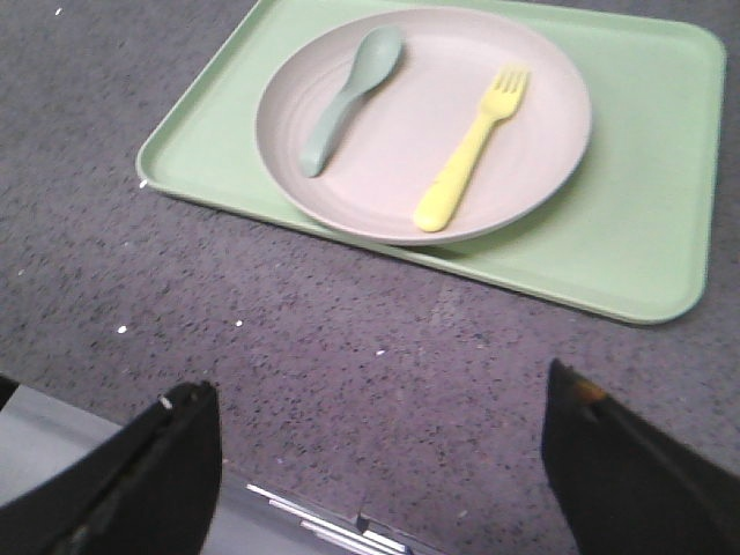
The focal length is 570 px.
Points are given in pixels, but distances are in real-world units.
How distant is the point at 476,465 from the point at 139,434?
227 millimetres

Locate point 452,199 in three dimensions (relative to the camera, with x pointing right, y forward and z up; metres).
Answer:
(0.055, 0.361, 0.041)

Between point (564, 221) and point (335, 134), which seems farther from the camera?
point (335, 134)

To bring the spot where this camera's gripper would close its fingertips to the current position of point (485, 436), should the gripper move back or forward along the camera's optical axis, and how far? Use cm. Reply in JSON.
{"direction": "forward", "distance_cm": 17.6}

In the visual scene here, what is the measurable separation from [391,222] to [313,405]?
0.13m

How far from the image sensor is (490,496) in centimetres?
27.7

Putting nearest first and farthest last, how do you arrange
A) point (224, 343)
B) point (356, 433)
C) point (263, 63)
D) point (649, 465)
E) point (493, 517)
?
point (649, 465) → point (493, 517) → point (356, 433) → point (224, 343) → point (263, 63)

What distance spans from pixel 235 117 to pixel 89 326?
19.0 centimetres

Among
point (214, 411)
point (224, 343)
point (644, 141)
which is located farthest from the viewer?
point (644, 141)

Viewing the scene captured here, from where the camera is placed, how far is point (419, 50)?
46.7cm

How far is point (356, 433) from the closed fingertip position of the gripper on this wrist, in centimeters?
19.3

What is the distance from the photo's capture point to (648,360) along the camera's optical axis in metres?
0.30

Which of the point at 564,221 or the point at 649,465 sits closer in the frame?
the point at 649,465

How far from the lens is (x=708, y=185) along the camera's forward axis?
0.35m

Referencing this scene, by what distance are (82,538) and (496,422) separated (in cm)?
25.5

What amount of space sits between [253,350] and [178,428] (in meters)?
0.24

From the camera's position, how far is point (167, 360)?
0.34 metres

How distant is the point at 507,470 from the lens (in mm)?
283

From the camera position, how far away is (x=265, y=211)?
0.39 meters

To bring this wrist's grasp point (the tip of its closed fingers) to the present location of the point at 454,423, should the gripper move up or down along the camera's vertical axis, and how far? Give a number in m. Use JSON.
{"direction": "down", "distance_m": 0.051}

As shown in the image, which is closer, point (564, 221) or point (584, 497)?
point (584, 497)

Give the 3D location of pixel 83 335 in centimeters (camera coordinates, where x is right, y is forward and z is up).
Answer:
(-17.3, 35.1, -4.4)

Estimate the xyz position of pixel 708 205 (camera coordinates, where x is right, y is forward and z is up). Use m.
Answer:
(0.204, 0.343, 0.035)

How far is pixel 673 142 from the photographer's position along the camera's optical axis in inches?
14.98

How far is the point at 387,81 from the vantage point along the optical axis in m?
0.45

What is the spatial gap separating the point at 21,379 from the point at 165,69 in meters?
0.28

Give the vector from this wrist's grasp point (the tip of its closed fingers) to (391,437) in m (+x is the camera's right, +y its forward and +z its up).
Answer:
(0.010, 0.181, -0.058)
